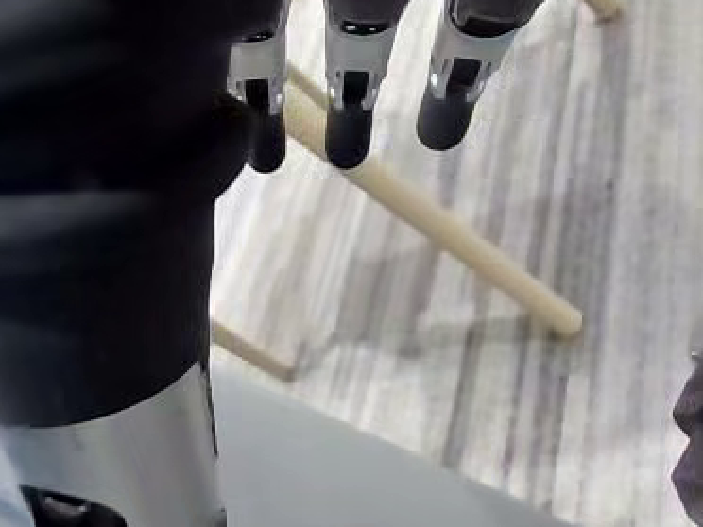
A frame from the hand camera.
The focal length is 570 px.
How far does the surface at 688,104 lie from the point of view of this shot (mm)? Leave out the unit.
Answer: 490
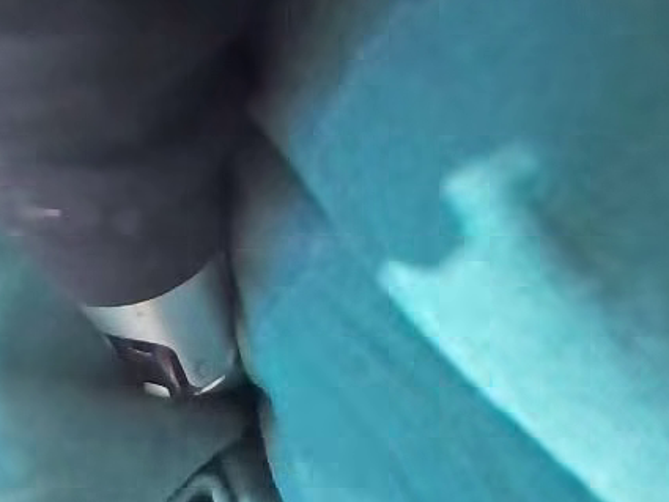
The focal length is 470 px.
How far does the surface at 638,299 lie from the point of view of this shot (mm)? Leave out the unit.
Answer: 84
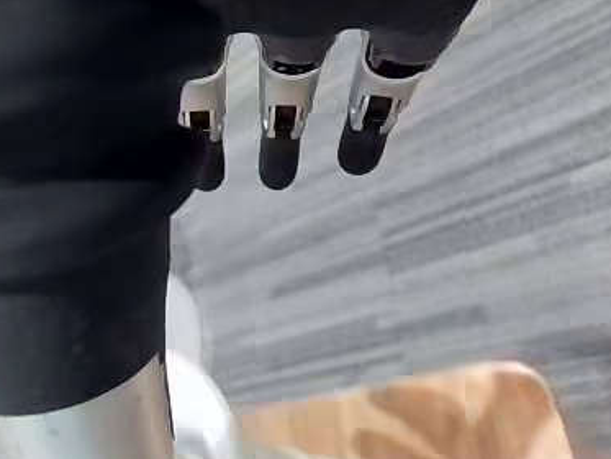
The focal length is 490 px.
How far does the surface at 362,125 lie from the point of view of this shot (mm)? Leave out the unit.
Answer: 156
